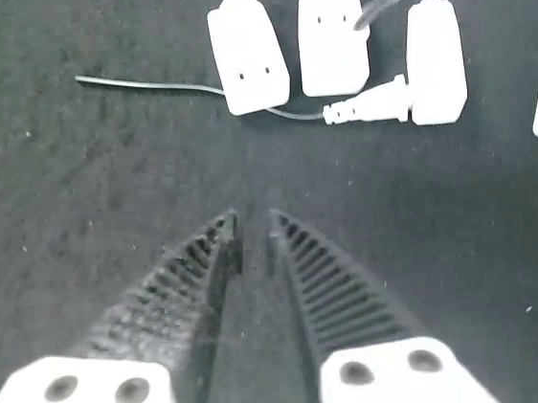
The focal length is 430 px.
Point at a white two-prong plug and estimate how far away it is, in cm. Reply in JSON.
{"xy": [369, 113], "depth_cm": 19.6}
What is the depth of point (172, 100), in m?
0.215
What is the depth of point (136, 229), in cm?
20.4
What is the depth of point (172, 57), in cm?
21.9
